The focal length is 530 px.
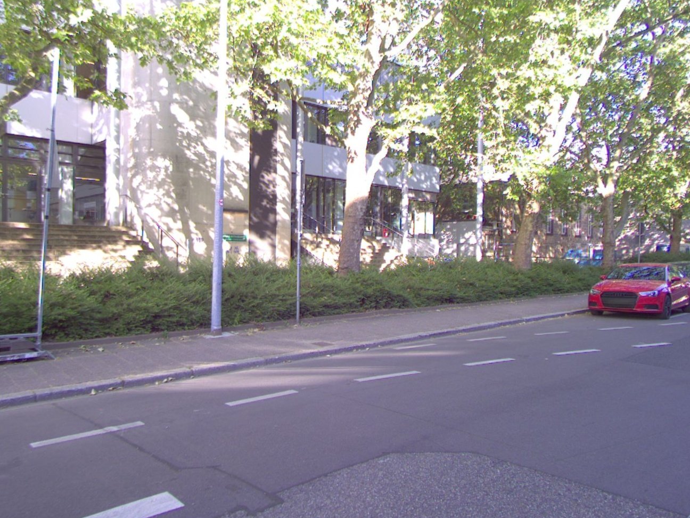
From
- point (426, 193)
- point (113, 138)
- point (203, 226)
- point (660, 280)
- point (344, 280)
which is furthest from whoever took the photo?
point (426, 193)

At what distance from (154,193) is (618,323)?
542 inches

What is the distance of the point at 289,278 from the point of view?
11.9 metres

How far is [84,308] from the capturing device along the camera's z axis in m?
7.78

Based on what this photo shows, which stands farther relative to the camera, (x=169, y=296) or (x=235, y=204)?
(x=235, y=204)

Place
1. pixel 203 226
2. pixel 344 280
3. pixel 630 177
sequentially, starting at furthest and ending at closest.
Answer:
pixel 630 177 → pixel 203 226 → pixel 344 280

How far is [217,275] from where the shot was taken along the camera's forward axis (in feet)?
29.8

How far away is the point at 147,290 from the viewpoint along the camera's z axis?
9.54 m

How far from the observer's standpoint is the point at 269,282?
11.1 m

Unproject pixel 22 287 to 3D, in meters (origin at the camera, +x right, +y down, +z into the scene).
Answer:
(-5.12, 0.44, 7.87)

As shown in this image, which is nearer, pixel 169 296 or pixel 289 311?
pixel 169 296

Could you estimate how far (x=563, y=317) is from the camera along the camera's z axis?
46.5ft

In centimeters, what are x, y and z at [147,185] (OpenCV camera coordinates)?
(-668, -238, 1719)

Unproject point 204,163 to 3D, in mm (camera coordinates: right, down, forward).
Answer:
(-4976, -3245, 18147)

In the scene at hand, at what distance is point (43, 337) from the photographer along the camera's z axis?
7.41 m

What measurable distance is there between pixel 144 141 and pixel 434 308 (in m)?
10.8

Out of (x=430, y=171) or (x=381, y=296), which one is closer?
(x=381, y=296)

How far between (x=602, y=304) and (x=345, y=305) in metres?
7.47

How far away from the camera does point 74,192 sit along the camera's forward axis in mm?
19677

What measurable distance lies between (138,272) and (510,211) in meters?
44.3

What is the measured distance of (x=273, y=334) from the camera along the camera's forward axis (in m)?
9.29

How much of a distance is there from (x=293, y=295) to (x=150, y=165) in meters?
9.24

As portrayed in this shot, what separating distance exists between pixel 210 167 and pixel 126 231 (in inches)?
146
